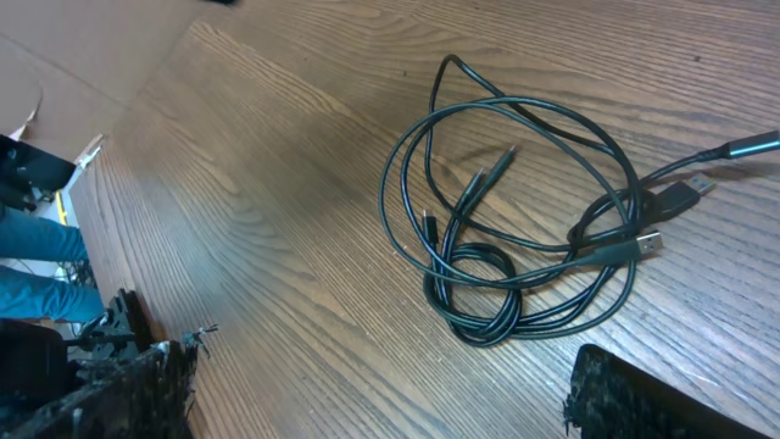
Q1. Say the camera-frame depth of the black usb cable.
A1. Around 0.263 m

